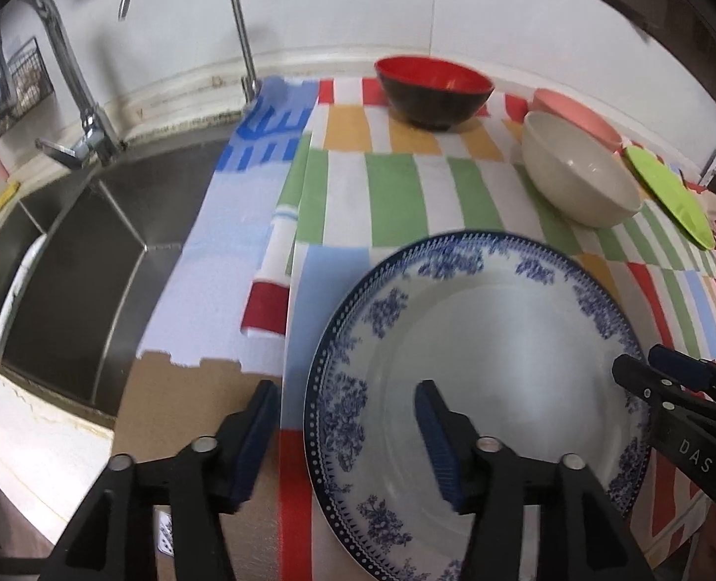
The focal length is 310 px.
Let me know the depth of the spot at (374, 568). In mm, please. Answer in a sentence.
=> The spot at (374, 568) appears at a camera distance of 86 mm.
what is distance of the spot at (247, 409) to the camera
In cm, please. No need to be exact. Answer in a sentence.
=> Measured from the camera, the spot at (247, 409) is 9 cm away.
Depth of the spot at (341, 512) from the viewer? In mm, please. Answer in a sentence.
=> The z-distance from the camera to the spot at (341, 512) is 104 mm.
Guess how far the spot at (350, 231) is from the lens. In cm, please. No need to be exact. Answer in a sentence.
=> The distance from the camera to the spot at (350, 231) is 20 cm.
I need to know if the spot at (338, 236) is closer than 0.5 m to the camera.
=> yep
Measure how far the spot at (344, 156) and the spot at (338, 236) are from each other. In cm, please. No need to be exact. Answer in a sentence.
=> The segment joining the spot at (344, 156) and the spot at (338, 236) has a length of 10 cm.
